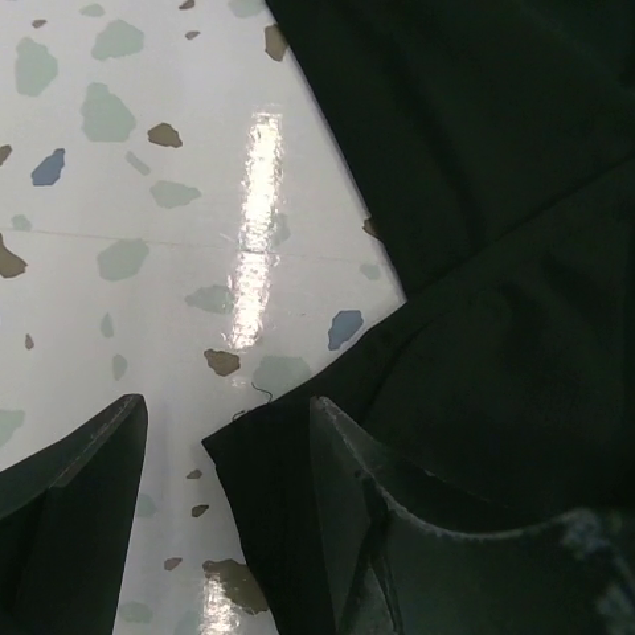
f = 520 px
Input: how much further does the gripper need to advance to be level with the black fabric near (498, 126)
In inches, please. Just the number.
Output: 3.1
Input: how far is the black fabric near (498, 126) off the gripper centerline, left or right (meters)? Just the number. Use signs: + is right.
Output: 0.089
